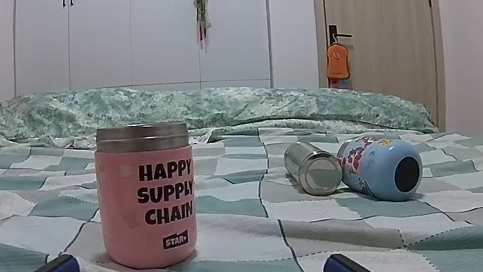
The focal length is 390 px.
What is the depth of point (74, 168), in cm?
78.1
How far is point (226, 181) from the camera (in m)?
0.57
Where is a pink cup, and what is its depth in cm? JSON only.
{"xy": [142, 164], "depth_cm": 27.4}
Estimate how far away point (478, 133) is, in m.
1.85
